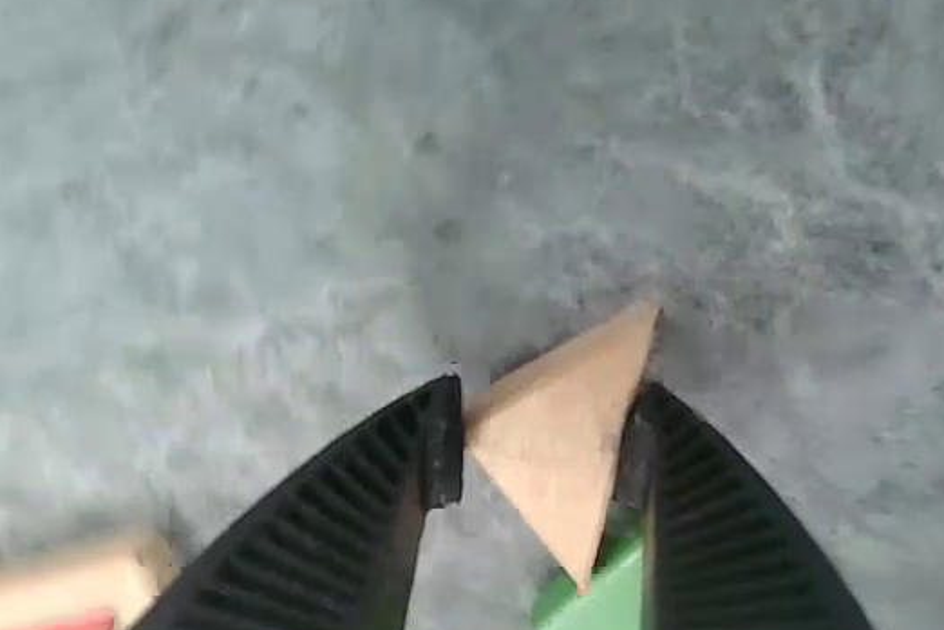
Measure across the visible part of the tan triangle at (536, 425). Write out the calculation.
Real size ~ 2.3 cm
Opposite edges: (467, 408), (618, 447)
Size in the image = sqrt((618 - 467)**2 + (447 - 408)**2) = 156 px
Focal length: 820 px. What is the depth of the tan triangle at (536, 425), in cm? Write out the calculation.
Distance from the camera = focal length * real size / size in the image = 820 * 2.3 / 156 = 12.1 cm
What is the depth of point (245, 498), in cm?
14.4
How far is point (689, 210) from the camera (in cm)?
12.0
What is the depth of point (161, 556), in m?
0.144
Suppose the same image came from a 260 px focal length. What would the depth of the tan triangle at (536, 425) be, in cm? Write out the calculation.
Distance from the camera = focal length * real size / size in the image = 260 * 2.3 / 156 = 3.8 cm
